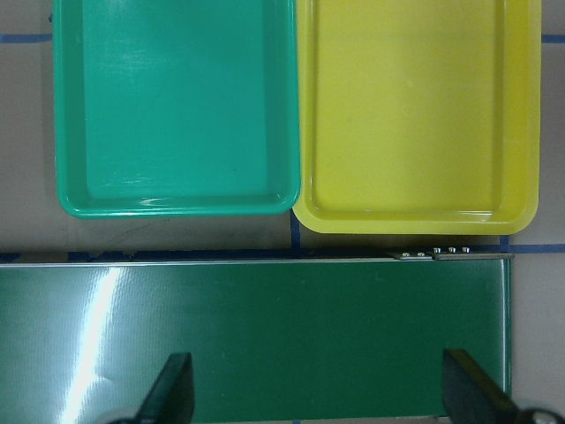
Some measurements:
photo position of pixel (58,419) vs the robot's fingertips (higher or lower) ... lower
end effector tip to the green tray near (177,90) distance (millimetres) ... 359
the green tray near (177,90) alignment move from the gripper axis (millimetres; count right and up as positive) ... [-127, 156]
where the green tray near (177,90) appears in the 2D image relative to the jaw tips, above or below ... above
